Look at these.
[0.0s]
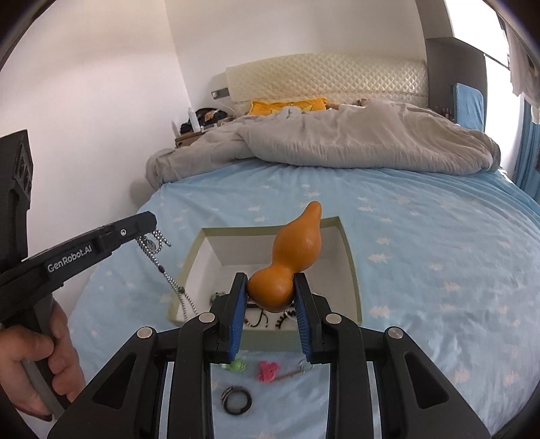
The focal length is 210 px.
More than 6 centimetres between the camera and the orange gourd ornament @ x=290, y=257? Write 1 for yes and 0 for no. 1
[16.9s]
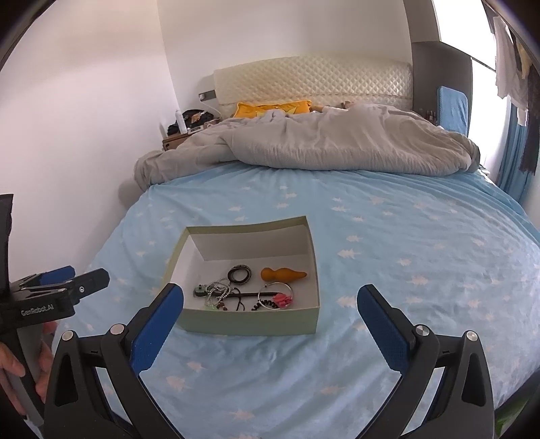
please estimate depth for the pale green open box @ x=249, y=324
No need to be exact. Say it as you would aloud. twenty-seven centimetres
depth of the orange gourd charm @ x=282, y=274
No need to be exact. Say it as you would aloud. thirty-eight centimetres
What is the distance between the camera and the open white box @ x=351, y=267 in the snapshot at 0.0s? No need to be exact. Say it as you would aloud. twenty-five centimetres
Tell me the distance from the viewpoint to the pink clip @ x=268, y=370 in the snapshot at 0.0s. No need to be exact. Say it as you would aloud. twenty-four centimetres
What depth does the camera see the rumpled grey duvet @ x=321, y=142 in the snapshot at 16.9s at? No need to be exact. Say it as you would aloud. seventy-three centimetres
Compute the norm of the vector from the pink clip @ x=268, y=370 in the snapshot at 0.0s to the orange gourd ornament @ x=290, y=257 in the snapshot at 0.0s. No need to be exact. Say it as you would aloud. twenty-two centimetres
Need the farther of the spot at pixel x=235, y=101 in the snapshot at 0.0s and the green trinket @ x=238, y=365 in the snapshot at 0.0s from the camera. the spot at pixel x=235, y=101 in the snapshot at 0.0s
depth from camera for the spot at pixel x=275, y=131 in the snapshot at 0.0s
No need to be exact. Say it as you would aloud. seventy centimetres
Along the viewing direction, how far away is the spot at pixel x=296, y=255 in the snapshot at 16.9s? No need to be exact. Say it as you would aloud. forty-three centimetres
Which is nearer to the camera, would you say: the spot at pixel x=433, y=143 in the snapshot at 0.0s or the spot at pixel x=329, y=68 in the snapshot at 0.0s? the spot at pixel x=433, y=143 in the snapshot at 0.0s
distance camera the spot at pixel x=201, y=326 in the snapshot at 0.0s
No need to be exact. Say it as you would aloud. seven centimetres
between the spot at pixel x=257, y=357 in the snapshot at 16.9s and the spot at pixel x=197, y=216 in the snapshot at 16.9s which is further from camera the spot at pixel x=197, y=216 in the snapshot at 16.9s
